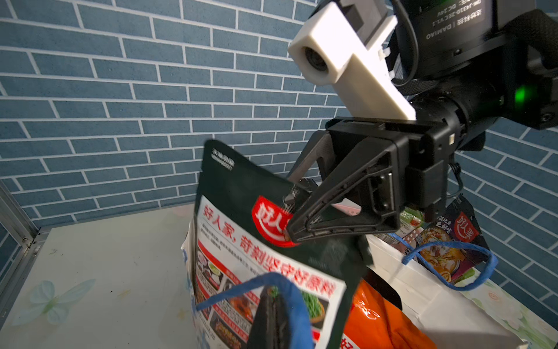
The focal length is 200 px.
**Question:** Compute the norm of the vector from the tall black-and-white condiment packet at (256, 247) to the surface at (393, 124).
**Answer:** approximately 13 centimetres

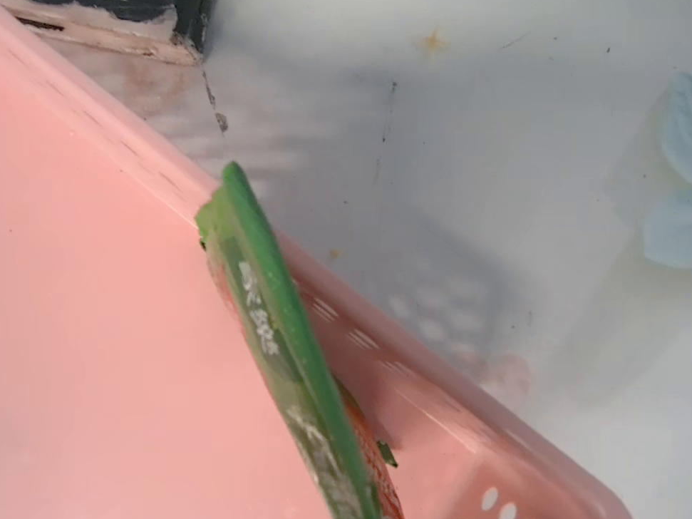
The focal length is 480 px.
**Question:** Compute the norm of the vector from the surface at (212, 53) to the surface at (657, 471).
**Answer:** approximately 26 centimetres

